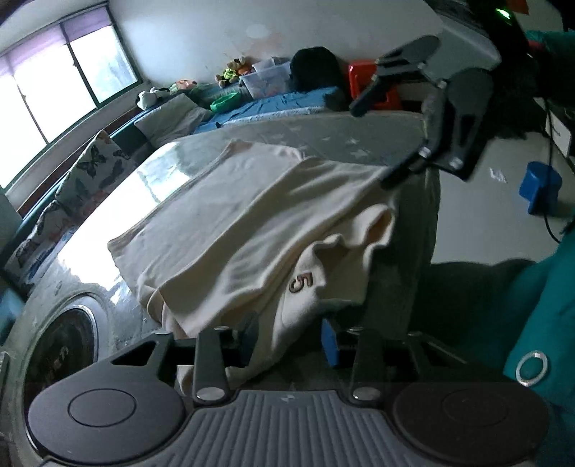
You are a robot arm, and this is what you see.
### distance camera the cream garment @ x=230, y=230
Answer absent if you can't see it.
24.5 centimetres.

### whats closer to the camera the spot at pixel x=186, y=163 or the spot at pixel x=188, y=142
The spot at pixel x=186, y=163.

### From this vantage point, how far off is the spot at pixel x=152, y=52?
191.5 centimetres.

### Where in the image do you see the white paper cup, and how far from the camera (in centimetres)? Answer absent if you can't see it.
absent

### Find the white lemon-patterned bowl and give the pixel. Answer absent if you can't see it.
absent

